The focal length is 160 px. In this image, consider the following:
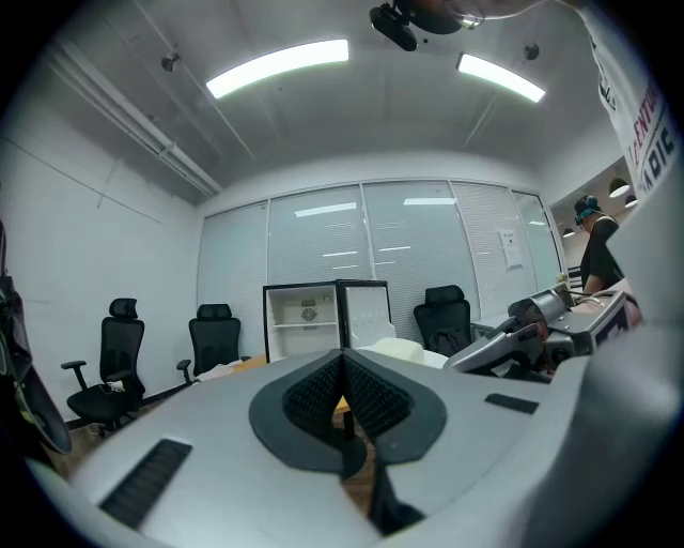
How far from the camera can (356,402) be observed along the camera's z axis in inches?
3.33

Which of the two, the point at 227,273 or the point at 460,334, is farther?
the point at 227,273

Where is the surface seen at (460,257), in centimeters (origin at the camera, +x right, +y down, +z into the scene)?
(118.4, -14.1, 139.1)

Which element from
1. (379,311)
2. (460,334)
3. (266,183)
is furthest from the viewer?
(266,183)

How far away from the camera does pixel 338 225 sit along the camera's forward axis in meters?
1.577

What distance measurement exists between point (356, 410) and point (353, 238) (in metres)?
1.514

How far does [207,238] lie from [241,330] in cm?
127.7

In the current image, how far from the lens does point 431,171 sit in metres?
1.587

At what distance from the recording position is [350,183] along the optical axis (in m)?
1.640

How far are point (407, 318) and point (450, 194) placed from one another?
145.9 cm

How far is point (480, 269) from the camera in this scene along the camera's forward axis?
1347 mm

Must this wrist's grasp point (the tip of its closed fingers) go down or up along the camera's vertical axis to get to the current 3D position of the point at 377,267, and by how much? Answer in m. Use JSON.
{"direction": "up", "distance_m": 0.095}

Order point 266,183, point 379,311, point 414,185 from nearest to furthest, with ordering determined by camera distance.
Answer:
point 379,311 → point 414,185 → point 266,183

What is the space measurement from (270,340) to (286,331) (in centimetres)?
18.8

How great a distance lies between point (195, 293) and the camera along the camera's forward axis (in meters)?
1.565

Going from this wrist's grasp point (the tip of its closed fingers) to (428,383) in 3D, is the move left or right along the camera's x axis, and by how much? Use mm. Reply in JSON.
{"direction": "right", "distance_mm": 31}

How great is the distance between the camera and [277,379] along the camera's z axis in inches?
2.59

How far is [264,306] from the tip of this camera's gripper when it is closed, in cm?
78.6

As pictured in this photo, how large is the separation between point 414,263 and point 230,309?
1.862 metres

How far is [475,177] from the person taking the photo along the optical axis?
1.525m

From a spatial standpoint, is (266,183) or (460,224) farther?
(266,183)

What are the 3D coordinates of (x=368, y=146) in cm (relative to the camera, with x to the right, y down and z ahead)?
(34.2, -159.3, 172.9)

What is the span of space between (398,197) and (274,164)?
1.634 meters

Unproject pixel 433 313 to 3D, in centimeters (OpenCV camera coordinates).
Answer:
(75.4, 34.0, 119.3)

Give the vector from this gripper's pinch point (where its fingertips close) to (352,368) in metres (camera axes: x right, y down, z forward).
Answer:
(-0.001, 0.007, -0.018)

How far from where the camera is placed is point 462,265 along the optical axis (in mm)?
1375
